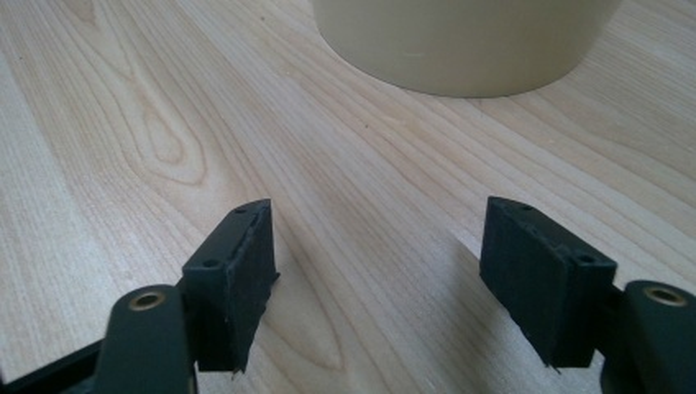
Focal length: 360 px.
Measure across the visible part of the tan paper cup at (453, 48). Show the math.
True span ≈ 10.3 cm
Endpoints: (334, 48), (588, 48)
Apparent span = 588 - 334 = 254 px
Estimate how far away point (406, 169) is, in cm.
12.5
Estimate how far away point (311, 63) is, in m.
0.154
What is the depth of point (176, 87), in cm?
14.7
